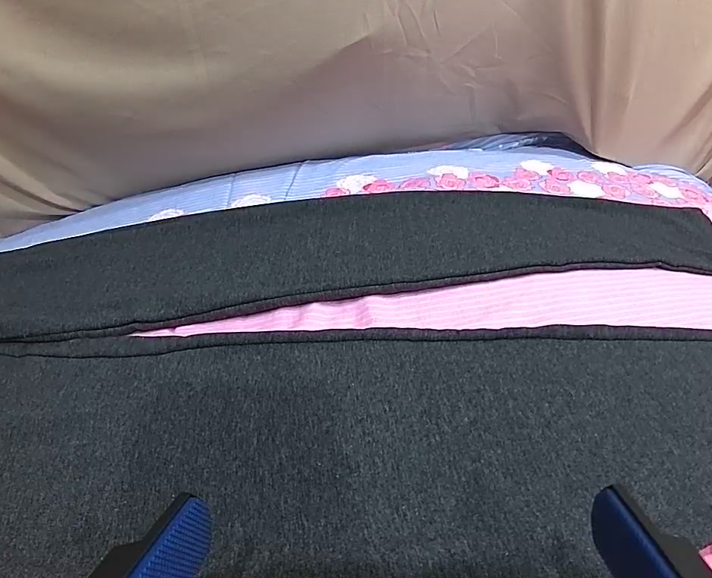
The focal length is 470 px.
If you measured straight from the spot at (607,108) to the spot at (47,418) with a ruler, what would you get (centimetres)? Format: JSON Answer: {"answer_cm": 56.5}
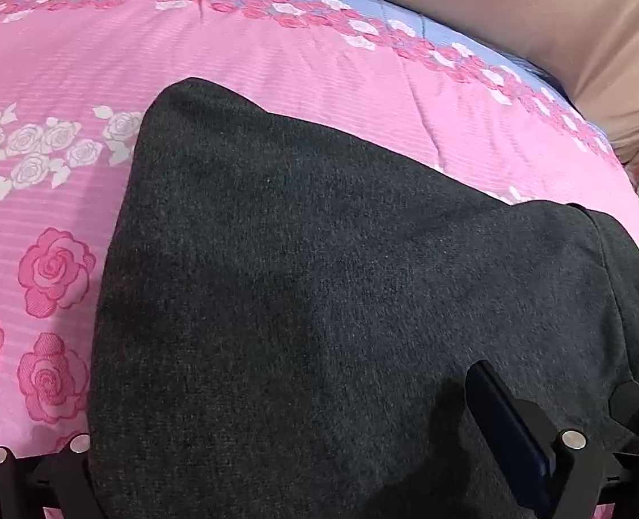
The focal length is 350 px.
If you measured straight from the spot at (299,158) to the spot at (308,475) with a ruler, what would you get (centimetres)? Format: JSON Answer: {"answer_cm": 11.6}
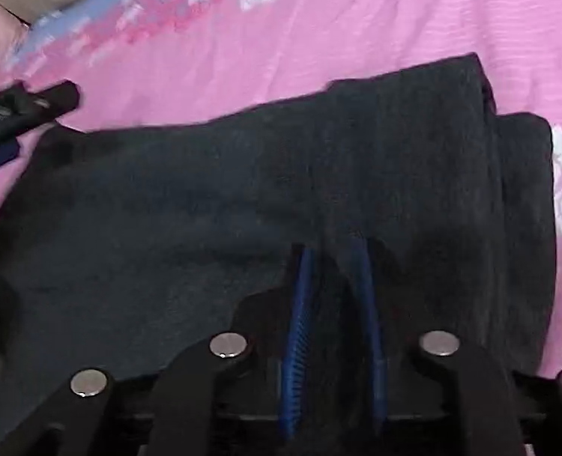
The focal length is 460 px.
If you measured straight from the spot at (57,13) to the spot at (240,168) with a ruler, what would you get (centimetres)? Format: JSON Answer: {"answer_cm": 66.0}
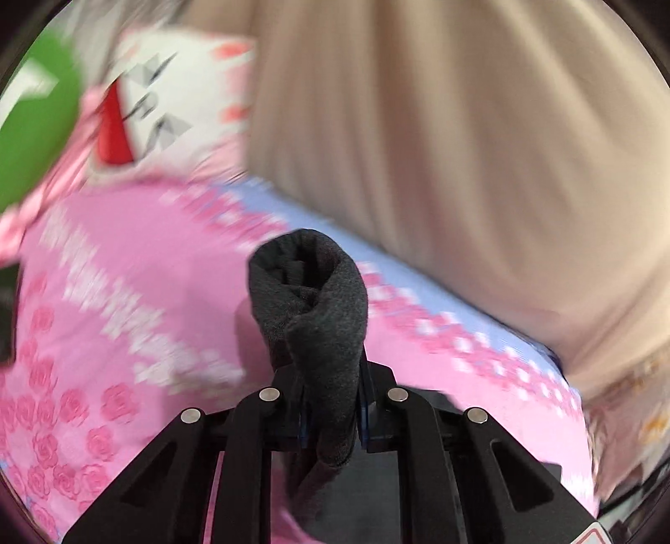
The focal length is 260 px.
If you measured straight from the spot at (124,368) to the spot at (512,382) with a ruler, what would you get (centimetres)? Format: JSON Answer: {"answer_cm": 60.7}
